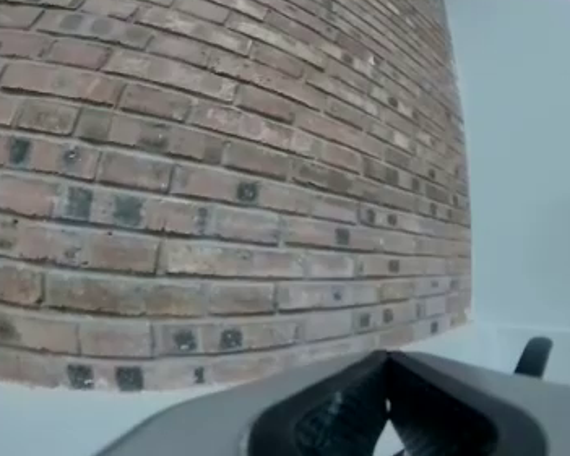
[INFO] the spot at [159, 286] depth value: 36.0 cm.
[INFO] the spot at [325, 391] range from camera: 6.8 cm.
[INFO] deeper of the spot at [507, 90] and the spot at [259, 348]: The spot at [507, 90].
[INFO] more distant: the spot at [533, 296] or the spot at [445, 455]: The spot at [533, 296].
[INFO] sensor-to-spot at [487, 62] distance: 65.6 cm.
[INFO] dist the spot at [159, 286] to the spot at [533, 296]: 92.9 cm.
